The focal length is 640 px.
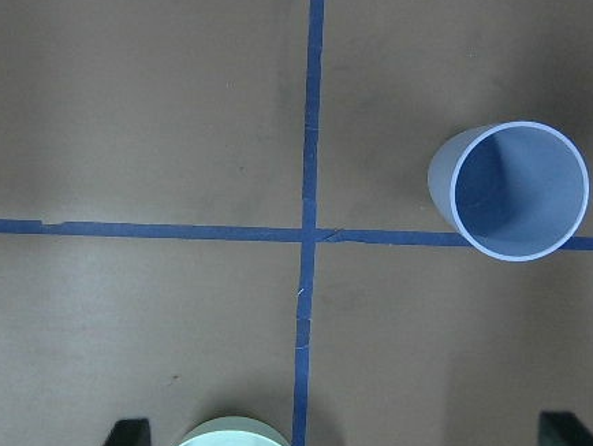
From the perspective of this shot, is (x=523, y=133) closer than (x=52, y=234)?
Yes

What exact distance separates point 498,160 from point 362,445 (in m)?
0.234

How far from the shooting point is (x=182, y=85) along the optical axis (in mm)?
436

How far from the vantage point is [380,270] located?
46.4cm

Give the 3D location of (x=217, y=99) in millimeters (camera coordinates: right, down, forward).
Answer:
(-55, -86, 438)

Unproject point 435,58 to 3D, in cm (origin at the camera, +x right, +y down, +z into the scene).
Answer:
(9.6, -11.5, 43.9)

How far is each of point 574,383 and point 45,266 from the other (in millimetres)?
400

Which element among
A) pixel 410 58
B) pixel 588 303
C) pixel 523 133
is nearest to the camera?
pixel 523 133

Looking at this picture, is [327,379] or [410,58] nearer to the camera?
[410,58]

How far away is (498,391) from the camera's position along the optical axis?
0.483 m

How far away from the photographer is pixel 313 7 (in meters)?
0.430

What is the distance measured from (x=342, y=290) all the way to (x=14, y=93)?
26.8 centimetres

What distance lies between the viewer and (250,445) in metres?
0.481

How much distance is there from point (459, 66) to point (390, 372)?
0.747ft

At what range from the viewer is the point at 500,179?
450 millimetres

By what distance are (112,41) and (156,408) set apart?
0.266 meters

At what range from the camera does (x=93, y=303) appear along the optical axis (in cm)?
46.0

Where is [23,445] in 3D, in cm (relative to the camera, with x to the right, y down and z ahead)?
(-20.2, 16.5, 47.7)

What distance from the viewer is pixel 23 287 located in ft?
1.497

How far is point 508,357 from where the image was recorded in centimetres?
47.9

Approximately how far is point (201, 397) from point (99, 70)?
246mm

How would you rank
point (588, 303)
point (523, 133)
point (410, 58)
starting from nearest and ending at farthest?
point (523, 133) < point (410, 58) < point (588, 303)

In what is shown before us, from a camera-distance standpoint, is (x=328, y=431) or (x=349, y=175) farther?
(x=328, y=431)
